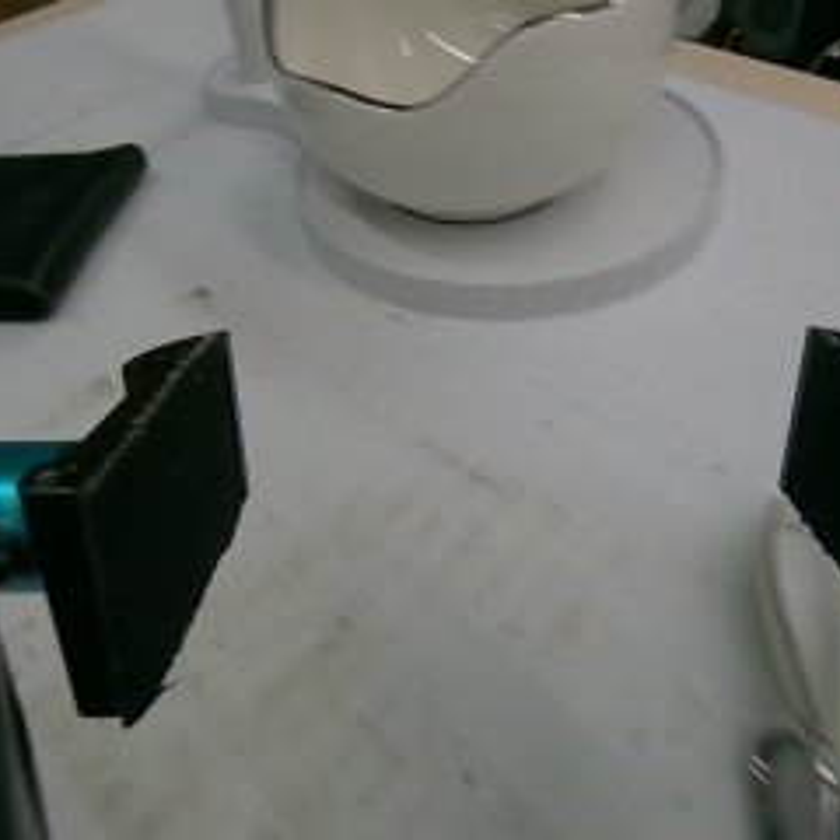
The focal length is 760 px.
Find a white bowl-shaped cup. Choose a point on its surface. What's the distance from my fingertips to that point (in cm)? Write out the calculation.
Where the fingertips would meet: at (514, 463), depth ≈ 11.2 cm
White bowl-shaped cup: at (467, 103), depth ≈ 20.9 cm
Ahead = object depth - fingertip depth = 20.9 - 11.2 = 9.7 cm
Right of the fingertips ≈ -0.5 cm
Down from the fingertips ≈ -9.3 cm
Distance = sqrt(ahead^2 + right^2 + down^2) = sqrt(9.7^2 + (-0.5)^2 + (-9.3)^2) = 13.4 cm
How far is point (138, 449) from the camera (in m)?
0.080
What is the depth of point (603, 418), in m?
0.222
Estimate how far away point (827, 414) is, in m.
0.101
